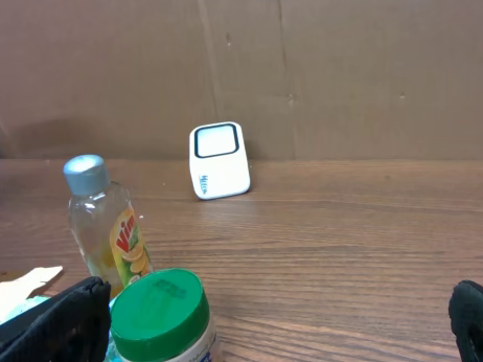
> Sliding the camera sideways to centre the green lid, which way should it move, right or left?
left
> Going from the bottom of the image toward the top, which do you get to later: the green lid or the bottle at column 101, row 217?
the bottle
